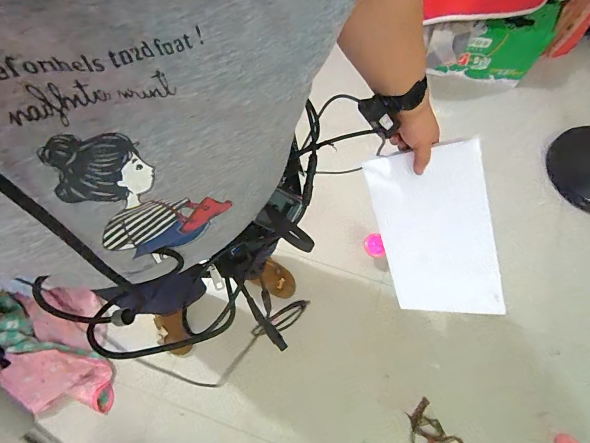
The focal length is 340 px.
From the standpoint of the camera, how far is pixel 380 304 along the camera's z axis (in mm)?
1241

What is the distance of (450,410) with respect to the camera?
109.3cm

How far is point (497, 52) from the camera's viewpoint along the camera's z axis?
1.472m

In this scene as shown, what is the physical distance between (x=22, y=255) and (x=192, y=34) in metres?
0.145

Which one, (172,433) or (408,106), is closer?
(408,106)

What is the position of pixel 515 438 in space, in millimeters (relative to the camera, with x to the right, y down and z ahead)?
(694, 681, 1051)

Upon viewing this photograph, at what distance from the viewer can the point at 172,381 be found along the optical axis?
1.161m

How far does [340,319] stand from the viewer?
1260 millimetres

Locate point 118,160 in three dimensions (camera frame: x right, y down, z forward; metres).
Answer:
(-0.092, -0.032, 0.178)

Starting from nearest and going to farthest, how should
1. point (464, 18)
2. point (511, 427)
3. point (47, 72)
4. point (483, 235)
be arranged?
point (47, 72)
point (483, 235)
point (511, 427)
point (464, 18)

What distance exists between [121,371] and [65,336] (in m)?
0.224

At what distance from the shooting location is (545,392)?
1106 millimetres

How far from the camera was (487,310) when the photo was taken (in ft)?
2.026

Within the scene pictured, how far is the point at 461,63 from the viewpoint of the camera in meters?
1.477

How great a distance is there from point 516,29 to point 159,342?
183.0cm

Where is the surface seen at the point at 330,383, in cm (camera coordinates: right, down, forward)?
(12.2, 56.3, 116.5)

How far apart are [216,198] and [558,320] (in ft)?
4.610

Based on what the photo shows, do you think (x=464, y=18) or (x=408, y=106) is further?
(x=464, y=18)

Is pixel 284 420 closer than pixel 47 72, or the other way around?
pixel 47 72

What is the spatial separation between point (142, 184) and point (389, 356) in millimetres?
1180

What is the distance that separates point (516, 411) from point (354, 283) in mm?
656

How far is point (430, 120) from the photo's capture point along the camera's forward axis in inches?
20.93

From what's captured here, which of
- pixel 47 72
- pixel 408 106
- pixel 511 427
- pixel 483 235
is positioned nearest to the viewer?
pixel 47 72
